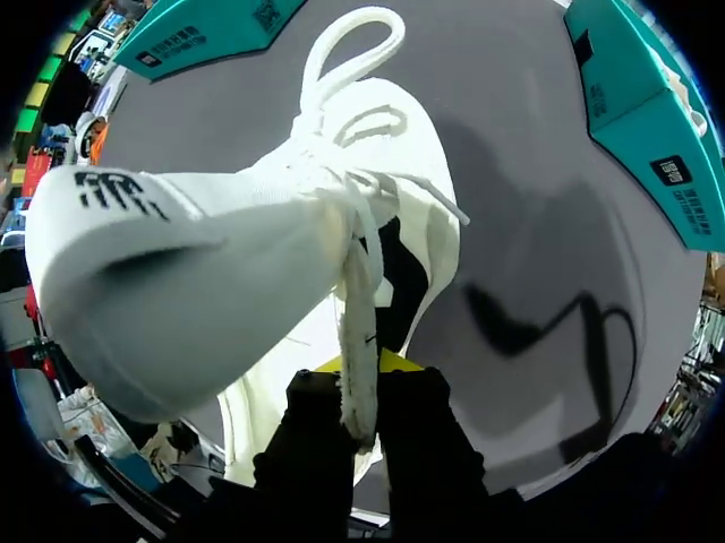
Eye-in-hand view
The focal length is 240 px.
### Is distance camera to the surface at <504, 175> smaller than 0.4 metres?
Yes.

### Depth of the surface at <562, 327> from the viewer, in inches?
I'd say 6.8 inches.

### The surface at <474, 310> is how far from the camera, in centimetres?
The camera is 18.8 centimetres from the surface at <474, 310>.

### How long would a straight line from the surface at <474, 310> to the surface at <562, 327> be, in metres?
Best guess: 0.107 metres.

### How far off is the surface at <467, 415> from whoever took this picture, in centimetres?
I'd estimate 19.5 centimetres.

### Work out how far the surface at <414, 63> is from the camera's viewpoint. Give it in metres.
Somewhere near 0.176 metres.

